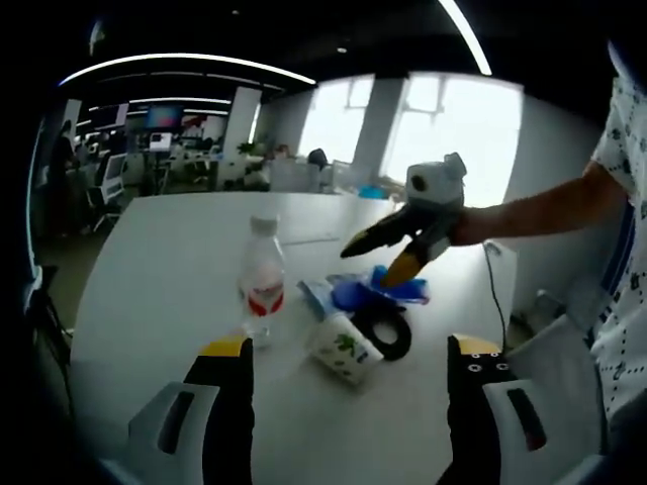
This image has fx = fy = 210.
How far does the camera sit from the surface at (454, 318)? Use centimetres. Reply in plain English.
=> Measured from the camera, the surface at (454, 318) is 42.1 cm away.
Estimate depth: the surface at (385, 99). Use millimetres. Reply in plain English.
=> The distance from the camera to the surface at (385, 99) is 2632 mm.
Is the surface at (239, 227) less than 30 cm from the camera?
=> no
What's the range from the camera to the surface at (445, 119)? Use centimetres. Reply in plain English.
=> The surface at (445, 119) lies at roughly 216.3 cm from the camera.
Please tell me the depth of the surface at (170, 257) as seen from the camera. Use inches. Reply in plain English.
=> Seen from the camera, the surface at (170, 257) lies at a depth of 14.1 in.
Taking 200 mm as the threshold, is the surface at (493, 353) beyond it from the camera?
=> no
